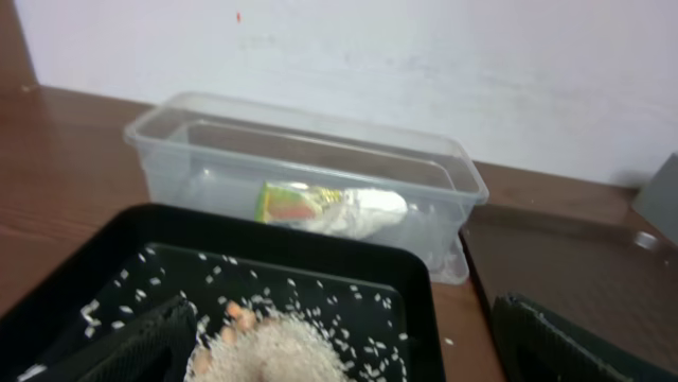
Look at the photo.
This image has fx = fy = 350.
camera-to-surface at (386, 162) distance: 0.412 metres
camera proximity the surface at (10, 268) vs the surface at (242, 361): the surface at (242, 361)
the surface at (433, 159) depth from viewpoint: 0.398 metres
